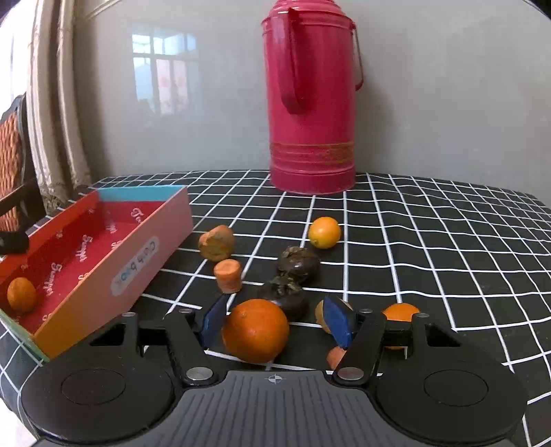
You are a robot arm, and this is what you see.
<question>Please work out how wide the small yellow-orange citrus is. Answer in millimeters.</question>
<answer>33 millimetres</answer>
<question>Which of the tall pink thermos flask and the black white-checked tablecloth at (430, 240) is the camera farther from?</question>
<answer>the tall pink thermos flask</answer>
<question>How much is the distance from the large round orange at (255, 330) to the black white-checked tablecloth in millimeters?</question>
<answer>233 millimetres</answer>
<question>Camera-wise, the large round orange or the small yellow-orange citrus, which is closer?</question>
<answer>the large round orange</answer>
<question>Let me check the distance from the tall pink thermos flask at (312, 100) to the small yellow-orange citrus at (324, 232). Answer in millimeters.</question>
<answer>195 millimetres</answer>
